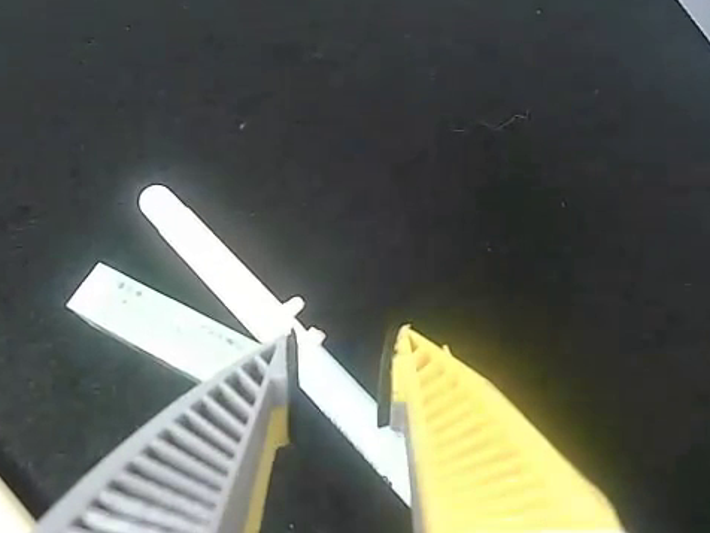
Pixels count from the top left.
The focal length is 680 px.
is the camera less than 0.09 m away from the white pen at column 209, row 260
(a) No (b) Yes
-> a
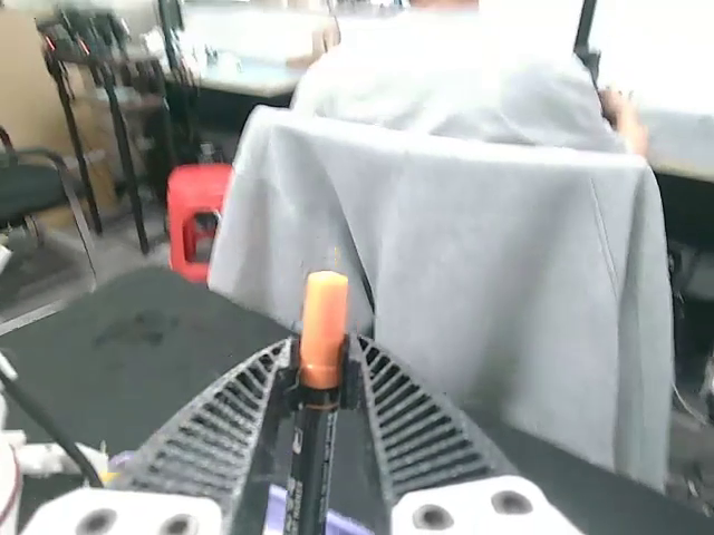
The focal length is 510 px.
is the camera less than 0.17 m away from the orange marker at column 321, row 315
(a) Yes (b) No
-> a
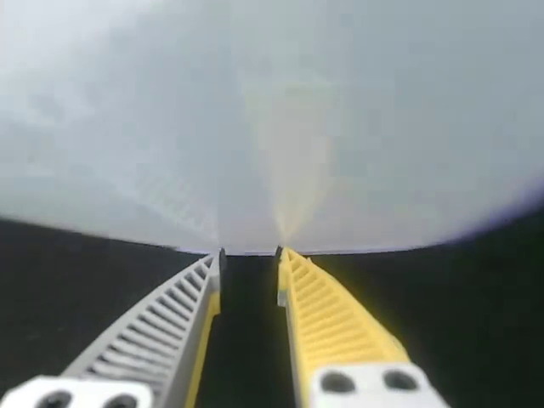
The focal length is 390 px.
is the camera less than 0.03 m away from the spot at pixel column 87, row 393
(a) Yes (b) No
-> b
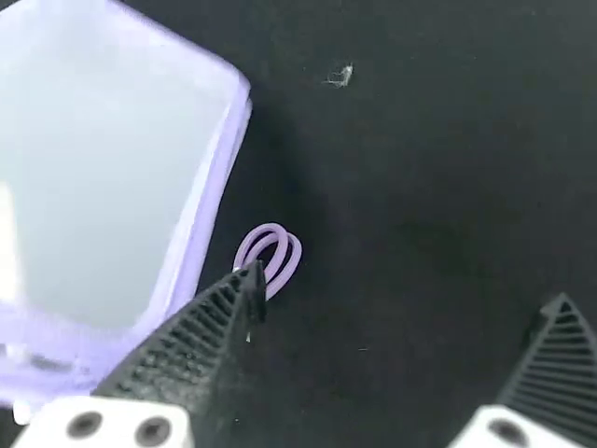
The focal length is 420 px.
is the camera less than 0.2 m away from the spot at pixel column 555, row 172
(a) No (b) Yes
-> a
